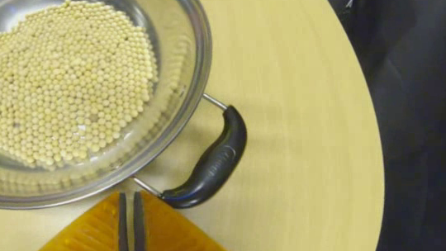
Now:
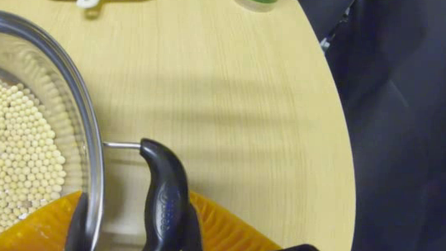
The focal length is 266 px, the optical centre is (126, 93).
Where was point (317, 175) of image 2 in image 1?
[338, 78]
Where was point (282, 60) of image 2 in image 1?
[304, 8]
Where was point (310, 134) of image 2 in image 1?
[328, 52]
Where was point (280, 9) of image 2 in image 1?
out of view
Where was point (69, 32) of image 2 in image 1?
out of view
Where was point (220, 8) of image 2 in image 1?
out of view
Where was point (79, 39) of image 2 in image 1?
out of view
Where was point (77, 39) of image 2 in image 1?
out of view
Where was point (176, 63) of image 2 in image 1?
out of view
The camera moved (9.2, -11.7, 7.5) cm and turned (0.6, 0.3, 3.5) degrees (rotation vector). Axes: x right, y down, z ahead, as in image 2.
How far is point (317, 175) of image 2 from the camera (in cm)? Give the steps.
Same point in image 1: (338, 78)
Lens distortion: too large to triangulate
Depth by eye ≈ 18.0 cm
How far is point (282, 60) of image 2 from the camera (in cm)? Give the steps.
Same point in image 1: (304, 8)
Lens distortion: too large to triangulate
Depth by eye ≈ 24.2 cm
